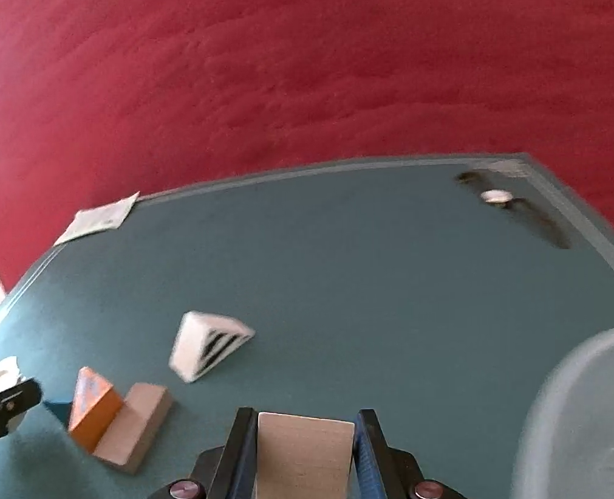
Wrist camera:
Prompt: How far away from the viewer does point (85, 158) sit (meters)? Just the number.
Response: 0.59

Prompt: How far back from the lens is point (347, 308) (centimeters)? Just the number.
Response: 26

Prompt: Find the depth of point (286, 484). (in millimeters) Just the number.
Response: 100

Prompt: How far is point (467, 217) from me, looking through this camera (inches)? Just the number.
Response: 14

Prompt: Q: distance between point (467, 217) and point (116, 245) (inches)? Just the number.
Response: 17

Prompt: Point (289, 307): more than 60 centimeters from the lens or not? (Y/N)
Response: N.

